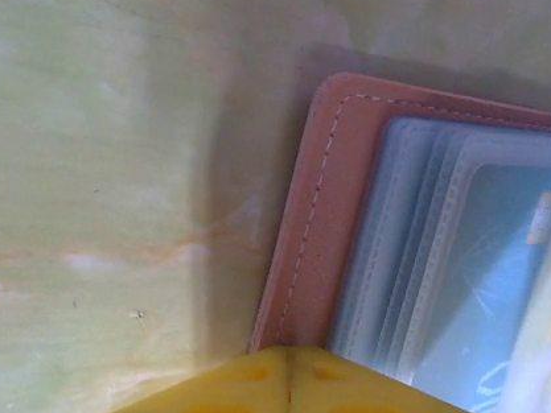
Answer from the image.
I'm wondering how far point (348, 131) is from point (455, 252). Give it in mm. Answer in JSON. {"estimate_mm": 33}
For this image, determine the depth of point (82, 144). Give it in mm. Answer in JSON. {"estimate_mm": 67}
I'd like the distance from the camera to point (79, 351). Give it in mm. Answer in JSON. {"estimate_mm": 78}
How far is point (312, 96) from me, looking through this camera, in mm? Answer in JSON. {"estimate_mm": 81}
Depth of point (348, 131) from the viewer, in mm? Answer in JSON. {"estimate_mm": 83}
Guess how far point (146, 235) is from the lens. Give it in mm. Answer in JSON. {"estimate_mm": 76}
